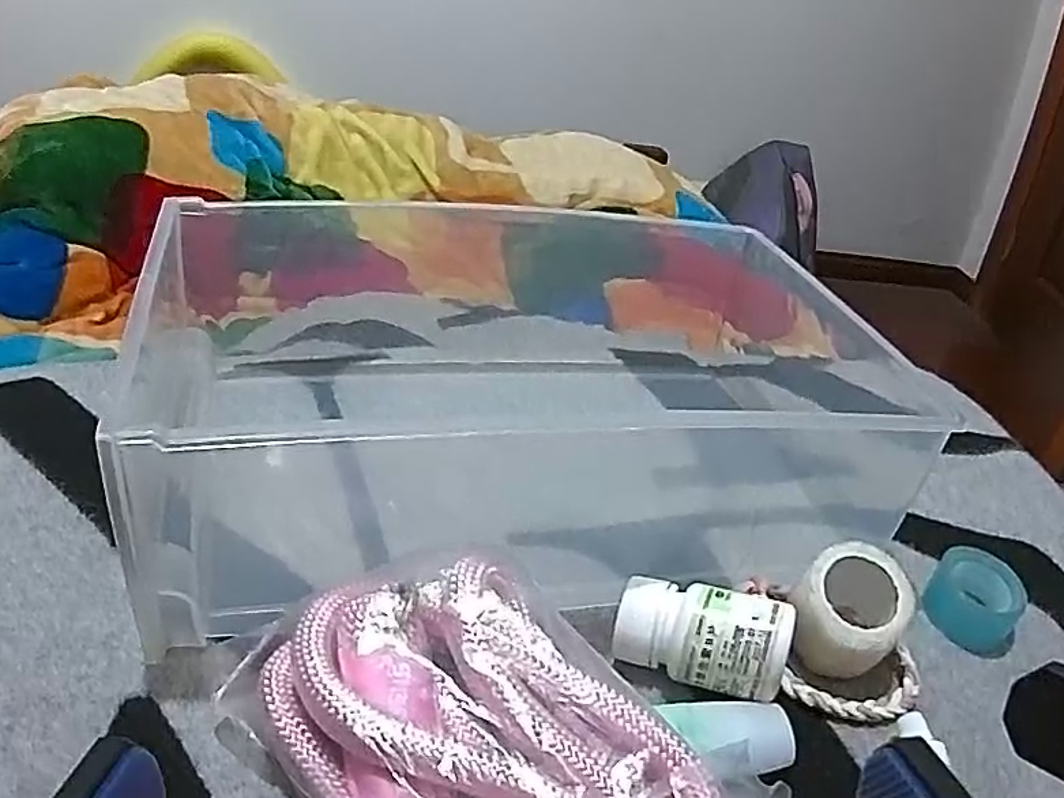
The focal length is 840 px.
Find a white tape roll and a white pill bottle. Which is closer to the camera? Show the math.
White tape roll: pixel (854, 588), depth ≈ 25.3 cm
White pill bottle: pixel (703, 635), depth ≈ 22.3 cm
Depths: 22.3 < 25.3
Answer: white pill bottle
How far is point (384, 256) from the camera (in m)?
0.322
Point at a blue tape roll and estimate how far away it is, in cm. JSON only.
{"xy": [970, 593], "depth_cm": 27.7}
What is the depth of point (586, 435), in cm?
20.8
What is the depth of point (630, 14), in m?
1.607
